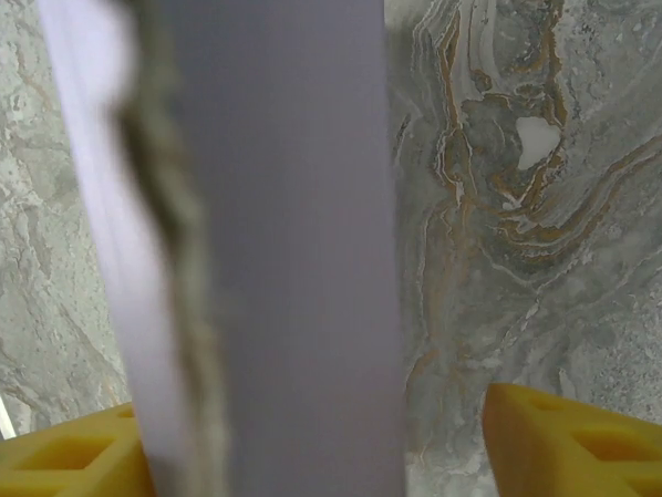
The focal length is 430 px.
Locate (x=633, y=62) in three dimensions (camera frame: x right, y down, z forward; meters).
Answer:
(0.119, -0.073, 0.166)

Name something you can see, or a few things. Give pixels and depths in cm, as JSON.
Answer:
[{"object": "lavender wall", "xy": [292, 256], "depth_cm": 6.0}]

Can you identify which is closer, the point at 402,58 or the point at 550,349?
the point at 402,58

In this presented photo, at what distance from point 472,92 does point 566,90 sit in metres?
0.037

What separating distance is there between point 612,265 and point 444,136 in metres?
0.095

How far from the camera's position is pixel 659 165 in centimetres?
17.6

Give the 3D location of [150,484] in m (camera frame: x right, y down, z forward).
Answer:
(-0.030, 0.040, 0.073)

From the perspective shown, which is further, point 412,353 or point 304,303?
point 412,353

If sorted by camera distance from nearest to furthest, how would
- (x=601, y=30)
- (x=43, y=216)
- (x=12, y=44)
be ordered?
(x=601, y=30) < (x=12, y=44) < (x=43, y=216)

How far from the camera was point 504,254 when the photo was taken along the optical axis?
0.632 ft

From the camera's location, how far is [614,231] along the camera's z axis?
0.185 meters

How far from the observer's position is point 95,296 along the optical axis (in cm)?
22.1

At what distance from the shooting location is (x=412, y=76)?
0.177 meters

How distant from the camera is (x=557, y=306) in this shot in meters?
0.197

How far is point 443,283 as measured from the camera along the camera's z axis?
200mm

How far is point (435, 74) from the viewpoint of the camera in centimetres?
17.6

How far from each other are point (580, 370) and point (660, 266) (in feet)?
0.194

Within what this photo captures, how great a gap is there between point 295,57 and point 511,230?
0.161 metres
